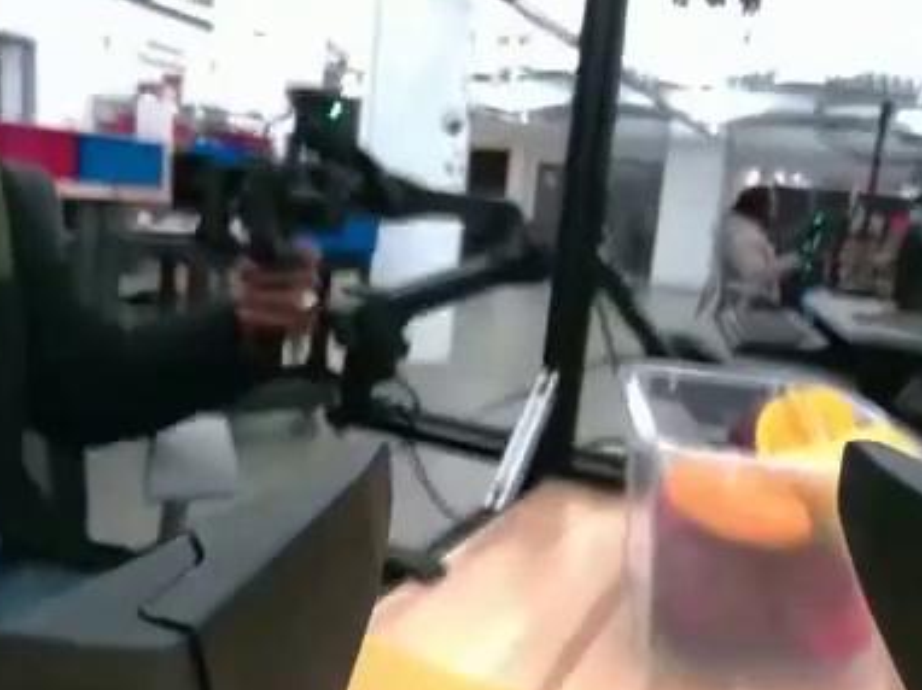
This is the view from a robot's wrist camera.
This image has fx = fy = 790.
The distance from the fingertips to the container at [749, 601] is 37.6 centimeters.
